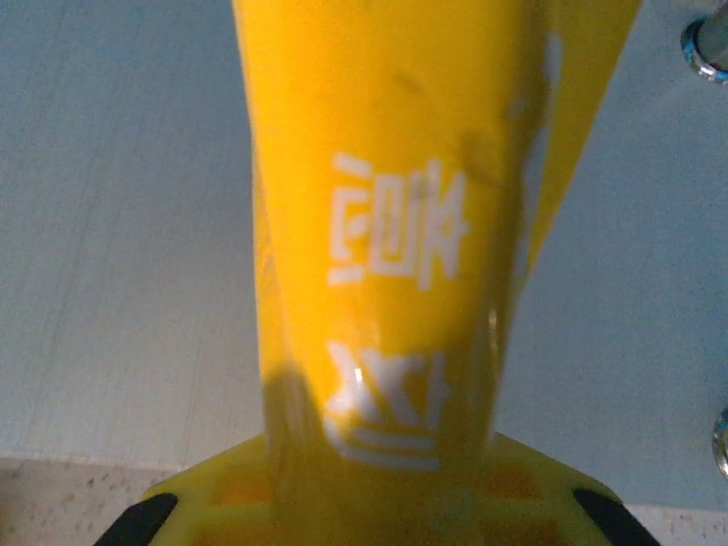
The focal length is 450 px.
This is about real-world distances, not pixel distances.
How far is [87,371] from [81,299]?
21 millimetres

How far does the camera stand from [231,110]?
14.6 centimetres

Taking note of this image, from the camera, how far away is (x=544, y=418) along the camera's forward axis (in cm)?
14.0

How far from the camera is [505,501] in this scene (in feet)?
0.197

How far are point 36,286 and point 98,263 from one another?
0.017 metres

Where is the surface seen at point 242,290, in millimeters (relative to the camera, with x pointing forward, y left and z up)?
(134, 37, -4)

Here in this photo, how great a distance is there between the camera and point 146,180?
137 millimetres

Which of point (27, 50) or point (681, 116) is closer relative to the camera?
point (27, 50)

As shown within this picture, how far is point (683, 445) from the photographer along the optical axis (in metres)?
0.146

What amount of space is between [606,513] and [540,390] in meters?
0.088

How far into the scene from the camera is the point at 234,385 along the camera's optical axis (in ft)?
0.420

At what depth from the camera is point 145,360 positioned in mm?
126

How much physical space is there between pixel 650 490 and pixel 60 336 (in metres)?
0.184

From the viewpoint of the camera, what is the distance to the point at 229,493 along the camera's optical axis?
6.3 centimetres

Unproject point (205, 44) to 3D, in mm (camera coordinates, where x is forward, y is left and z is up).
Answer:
(149, 54, 79)

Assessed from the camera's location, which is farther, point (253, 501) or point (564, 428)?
point (564, 428)

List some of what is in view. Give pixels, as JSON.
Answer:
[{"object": "gripped pack", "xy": [387, 171]}]

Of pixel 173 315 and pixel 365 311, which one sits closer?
pixel 365 311
